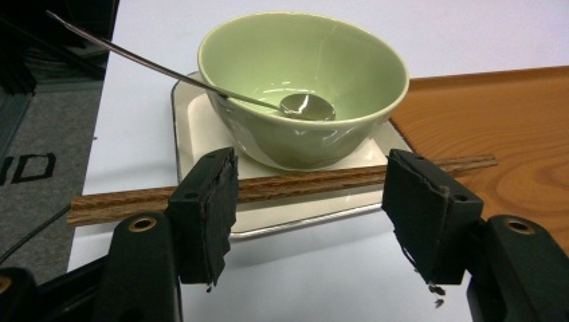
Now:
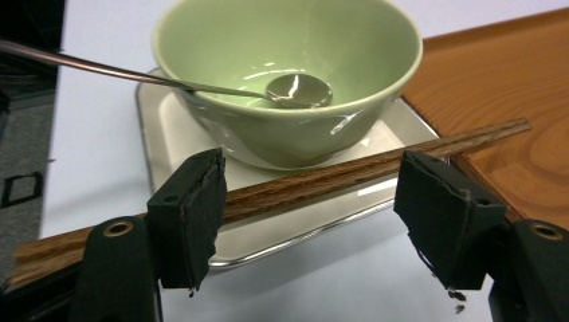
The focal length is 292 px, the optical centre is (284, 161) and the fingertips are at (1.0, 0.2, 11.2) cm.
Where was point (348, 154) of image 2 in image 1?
[340, 164]
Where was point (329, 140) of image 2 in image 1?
[326, 149]
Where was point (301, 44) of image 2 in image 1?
[313, 70]
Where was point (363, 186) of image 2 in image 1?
[349, 191]
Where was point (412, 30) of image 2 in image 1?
[402, 68]
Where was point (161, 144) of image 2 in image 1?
[187, 136]
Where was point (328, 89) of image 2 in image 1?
[332, 109]
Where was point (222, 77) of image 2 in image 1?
[246, 88]
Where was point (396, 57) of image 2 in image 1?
[388, 88]
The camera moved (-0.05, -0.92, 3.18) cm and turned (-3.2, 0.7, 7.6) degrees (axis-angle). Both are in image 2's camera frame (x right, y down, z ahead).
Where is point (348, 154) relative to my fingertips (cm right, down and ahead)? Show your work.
Same point in image 1: (340, 164)
Lens distortion: small, but the point shifts too little to triangulate reliably
Estimated depth ≈ 17.3 cm
Right of the camera = (x - centre x) × depth / focal length = (348 - 284) × 17.3 / 292 = 3.8 cm
Down from the camera = (y - centre y) × depth / focal length = (154 - 161) × 17.3 / 292 = -0.4 cm
From the fingertips = (right, down, depth) - fingertips = (3.8, -0.4, 17.3) - (1.0, 0.2, 11.2) = (2.8, -0.6, 6.1) cm
Between the fingers? no
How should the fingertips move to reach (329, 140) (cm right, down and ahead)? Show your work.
Same point in image 1: (326, 149)
Lens distortion: small
Without the rotation = (326, 149) rotated by (3.2, -0.7, -7.6) degrees = (320, 127)
Parallax in y = 127 - 140 = -13 px
Pixels from centre = 127 - 161 = -34 px
Depth = (focal length × move down - pixels from centre × move ahead) / parallax = (292 × (-0.92) - (-34) × 3.18) / (-13) = (-268.64 - (-108.12)) / (-13) = -160.52 / (-13) = 12.3 cm
Right of the camera = (x - centre x) × depth / focal length = (329 - 284) × 12.3 / 292 = 1.9 cm
Down from the camera = (y - centre y) × depth / focal length = (140 - 161) × 12.3 / 292 = -0.9 cm
From the fingertips = (right, down, depth) - fingertips = (1.9, -0.9, 12.3) - (1.0, 0.2, 11.2) = (0.9, -1.1, 1.1) cm
Between the fingers? no
